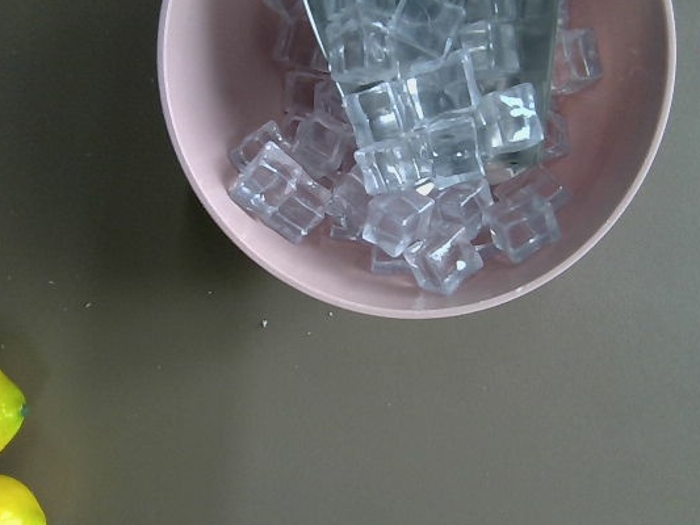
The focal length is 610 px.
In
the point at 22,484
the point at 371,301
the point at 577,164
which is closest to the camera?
the point at 371,301

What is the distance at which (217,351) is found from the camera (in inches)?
13.45

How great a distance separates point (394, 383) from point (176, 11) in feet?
0.724

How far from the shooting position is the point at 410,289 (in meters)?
0.267

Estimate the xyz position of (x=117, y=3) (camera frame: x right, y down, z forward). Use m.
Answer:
(-0.125, -0.139, 0.323)

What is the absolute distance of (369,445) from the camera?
1.143 feet

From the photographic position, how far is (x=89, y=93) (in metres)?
0.327

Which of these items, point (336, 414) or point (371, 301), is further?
point (336, 414)

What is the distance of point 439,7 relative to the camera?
0.232m

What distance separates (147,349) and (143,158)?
10.7 centimetres

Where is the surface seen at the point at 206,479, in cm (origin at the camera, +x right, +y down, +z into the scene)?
(-8.2, 12.5, 34.9)

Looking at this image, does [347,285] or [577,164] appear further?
[577,164]

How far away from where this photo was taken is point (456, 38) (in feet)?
0.774

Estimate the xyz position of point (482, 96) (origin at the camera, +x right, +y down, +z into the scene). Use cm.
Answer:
(5.2, -6.6, 24.1)

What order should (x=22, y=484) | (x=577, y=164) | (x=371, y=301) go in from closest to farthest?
(x=371, y=301)
(x=577, y=164)
(x=22, y=484)

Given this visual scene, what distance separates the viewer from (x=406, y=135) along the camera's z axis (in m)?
0.246

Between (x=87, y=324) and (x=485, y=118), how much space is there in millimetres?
242

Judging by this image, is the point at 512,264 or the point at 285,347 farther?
the point at 285,347

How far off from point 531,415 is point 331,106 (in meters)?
0.207

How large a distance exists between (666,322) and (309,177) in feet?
0.721

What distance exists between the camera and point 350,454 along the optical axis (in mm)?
349

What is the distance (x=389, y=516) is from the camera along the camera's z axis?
35.3cm

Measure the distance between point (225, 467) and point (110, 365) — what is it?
0.286ft
